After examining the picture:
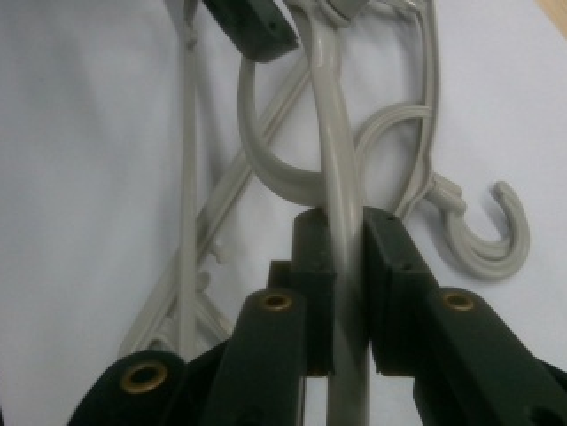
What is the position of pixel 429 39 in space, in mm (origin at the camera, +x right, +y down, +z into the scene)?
(114, -134, 292)

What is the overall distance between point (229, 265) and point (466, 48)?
278mm

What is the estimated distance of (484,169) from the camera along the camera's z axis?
27.3cm

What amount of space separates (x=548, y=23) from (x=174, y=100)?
14.64 inches

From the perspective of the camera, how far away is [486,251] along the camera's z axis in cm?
24.1

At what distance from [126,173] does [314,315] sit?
0.180 meters

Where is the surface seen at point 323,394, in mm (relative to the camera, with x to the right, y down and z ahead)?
(20, 92, 194)

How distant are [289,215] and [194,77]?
113 mm

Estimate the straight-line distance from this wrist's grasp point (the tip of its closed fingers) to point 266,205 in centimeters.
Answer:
12.1

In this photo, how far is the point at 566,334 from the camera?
23.0 cm

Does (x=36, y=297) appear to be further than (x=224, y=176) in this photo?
No

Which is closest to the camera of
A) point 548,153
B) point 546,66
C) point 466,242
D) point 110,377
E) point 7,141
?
point 110,377

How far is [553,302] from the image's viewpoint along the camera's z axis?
238 mm

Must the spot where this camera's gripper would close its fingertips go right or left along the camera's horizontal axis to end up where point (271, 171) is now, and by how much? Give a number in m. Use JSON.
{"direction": "left", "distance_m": 0.020}

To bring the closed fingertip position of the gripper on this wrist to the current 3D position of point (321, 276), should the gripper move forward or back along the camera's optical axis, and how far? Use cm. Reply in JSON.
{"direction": "back", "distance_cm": 3.8}

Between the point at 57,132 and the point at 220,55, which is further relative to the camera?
the point at 220,55

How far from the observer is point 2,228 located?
19.9cm

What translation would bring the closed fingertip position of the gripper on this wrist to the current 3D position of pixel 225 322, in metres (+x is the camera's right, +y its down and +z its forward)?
(-0.045, 0.049, 0.086)

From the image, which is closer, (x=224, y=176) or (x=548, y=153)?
(x=224, y=176)

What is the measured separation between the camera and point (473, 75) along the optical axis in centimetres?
31.2

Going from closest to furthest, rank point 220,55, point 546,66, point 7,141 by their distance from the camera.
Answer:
point 7,141
point 220,55
point 546,66

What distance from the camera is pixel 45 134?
0.730ft

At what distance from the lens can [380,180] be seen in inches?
9.91

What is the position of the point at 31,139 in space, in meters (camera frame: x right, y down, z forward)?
(-0.139, -0.041, 0.220)

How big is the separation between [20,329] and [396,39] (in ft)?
1.032

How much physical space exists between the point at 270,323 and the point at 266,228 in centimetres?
16.1

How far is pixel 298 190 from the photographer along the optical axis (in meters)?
0.128
